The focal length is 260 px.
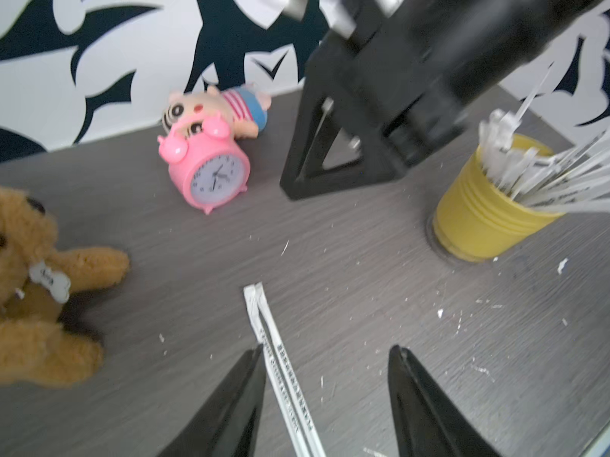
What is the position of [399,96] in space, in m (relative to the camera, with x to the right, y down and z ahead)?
(0.037, -0.048, 0.095)

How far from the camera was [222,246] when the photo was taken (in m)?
0.391

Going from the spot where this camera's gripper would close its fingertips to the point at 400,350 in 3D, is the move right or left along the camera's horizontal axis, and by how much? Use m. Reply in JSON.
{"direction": "right", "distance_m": 0.025}

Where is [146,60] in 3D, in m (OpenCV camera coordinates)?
(-0.267, -0.269, 0.446)

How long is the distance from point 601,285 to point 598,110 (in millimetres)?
421

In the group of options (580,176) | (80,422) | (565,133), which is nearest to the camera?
(580,176)

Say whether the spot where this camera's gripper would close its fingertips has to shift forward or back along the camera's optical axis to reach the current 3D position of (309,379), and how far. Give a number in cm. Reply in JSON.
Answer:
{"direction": "forward", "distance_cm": 21.6}

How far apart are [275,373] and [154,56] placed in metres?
0.508

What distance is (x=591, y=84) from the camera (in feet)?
1.699

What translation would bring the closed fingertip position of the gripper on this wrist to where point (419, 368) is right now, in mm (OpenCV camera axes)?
(27, -8, -22)

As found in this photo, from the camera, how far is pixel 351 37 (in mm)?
107

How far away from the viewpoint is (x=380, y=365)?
0.319 meters

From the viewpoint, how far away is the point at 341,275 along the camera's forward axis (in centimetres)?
37.2

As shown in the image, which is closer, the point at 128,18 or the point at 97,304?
the point at 97,304

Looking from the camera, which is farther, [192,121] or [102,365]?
[192,121]

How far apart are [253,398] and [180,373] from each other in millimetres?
284

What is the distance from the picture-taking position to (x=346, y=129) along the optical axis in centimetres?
12.1

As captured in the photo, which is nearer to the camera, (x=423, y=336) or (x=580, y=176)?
(x=580, y=176)

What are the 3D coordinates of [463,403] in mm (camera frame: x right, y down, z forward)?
(191, 197, 301)

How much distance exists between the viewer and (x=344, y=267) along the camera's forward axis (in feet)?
1.241

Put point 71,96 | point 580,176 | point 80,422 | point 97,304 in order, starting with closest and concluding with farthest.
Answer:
1. point 580,176
2. point 80,422
3. point 97,304
4. point 71,96

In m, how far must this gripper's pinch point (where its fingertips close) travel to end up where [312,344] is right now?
0.251

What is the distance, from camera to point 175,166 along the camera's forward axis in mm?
343

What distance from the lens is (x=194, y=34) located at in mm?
447

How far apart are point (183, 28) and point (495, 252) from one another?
1.922 ft

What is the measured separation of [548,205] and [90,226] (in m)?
0.597

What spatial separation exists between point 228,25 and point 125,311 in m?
0.463
